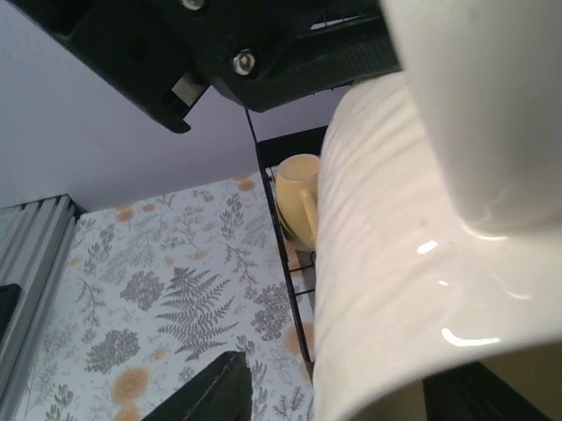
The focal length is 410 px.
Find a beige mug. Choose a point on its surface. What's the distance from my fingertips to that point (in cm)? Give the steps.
Where the fingertips would meet: at (346, 372), depth ≈ 9.5 cm
Beige mug: at (299, 168), depth ≈ 47.5 cm
Forward = object depth - fingertip depth = 47.5 - 9.5 = 38.0 cm
Right of the fingertips ≈ -4.8 cm
Down from the fingertips ≈ -10.5 cm
Distance = √(forward² + right² + down²) = √(38.0² + (-4.8)² + (-10.5)²) = 39.7 cm
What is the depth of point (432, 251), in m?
0.06
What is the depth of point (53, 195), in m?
0.71
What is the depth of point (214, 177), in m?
0.77
